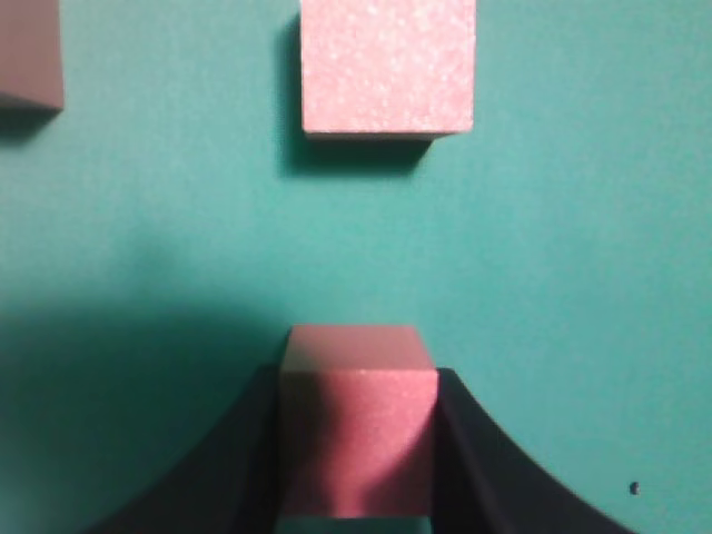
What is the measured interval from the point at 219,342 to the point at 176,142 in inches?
1.85

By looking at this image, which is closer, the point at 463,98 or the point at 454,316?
the point at 463,98

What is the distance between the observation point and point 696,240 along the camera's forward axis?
134mm

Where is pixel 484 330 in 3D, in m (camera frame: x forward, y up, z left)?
(0.134, -0.021, -0.031)

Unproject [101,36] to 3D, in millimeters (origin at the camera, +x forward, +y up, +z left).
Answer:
(118, 45, 55)

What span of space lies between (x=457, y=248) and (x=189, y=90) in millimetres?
71

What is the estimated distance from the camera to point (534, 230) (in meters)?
0.131

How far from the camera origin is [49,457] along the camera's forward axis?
13.1cm

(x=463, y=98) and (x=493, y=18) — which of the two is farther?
(x=493, y=18)

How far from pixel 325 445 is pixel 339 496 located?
0.036ft

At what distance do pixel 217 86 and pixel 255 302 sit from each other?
0.049 metres

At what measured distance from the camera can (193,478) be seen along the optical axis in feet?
0.250

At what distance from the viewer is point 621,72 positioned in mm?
127

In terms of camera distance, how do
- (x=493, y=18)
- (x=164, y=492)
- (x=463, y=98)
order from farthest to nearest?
(x=493, y=18) → (x=463, y=98) → (x=164, y=492)

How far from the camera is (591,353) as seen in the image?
13.7 cm

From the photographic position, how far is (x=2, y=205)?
0.399ft

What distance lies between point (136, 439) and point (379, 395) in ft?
0.218

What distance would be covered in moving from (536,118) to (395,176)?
3.5 cm

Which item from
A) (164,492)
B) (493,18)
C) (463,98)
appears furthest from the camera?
(493,18)

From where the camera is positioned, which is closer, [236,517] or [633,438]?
[236,517]

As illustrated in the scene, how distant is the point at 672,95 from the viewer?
128 mm

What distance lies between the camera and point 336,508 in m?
0.107

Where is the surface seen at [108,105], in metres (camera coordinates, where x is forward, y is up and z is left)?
(0.120, 0.031, 0.054)
